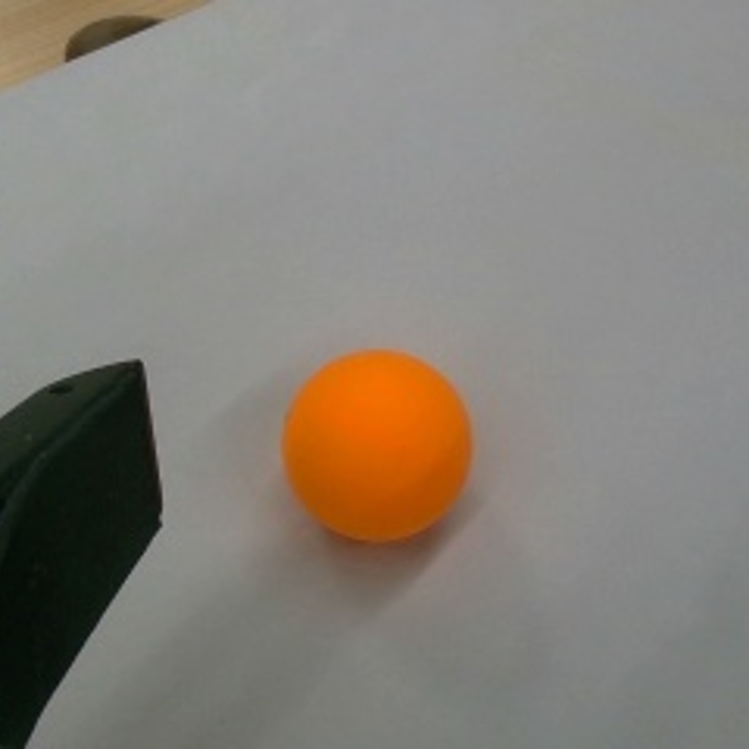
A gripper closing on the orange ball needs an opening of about 39 millimeters.
